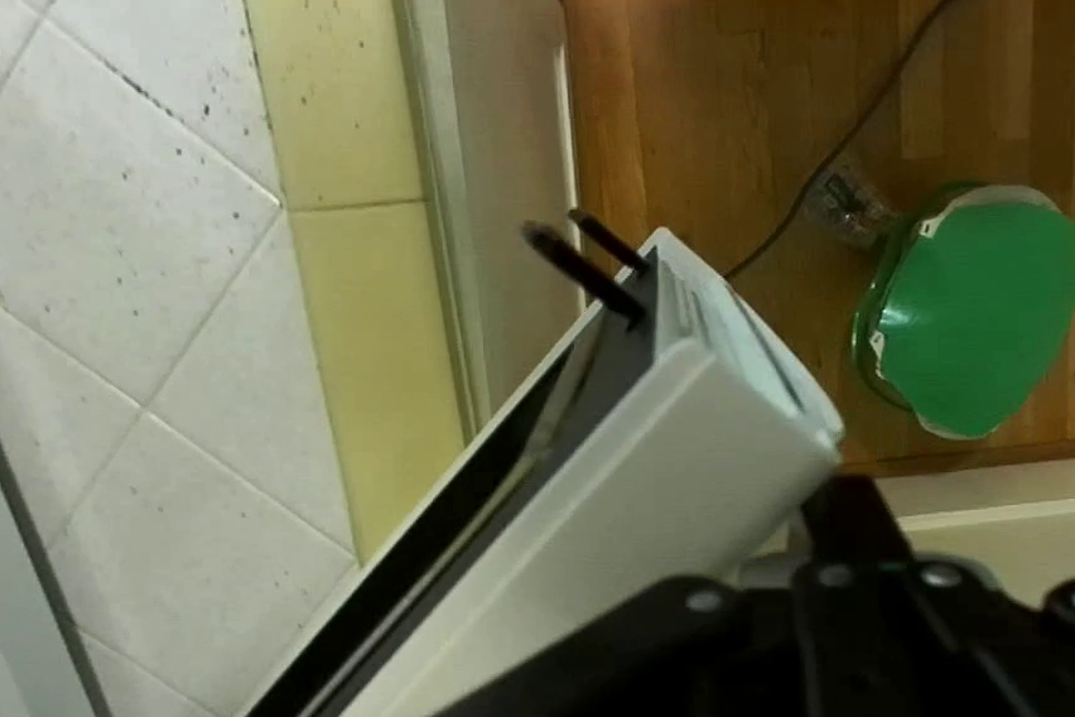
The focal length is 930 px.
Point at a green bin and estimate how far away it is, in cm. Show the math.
Pixel: (978, 314)
Endpoints: (918, 419), (1024, 188)
Size in pixels = sqrt((1024 - 918)**2 + (419 - 188)**2) = 254 px
Physical size ~ 28.5 cm
Distance = focal length * physical size / size in pixels = 930 * 28.5 / 254 = 104.4 cm
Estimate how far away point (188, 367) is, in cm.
39.3
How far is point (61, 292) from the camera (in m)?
0.38
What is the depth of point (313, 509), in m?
0.41
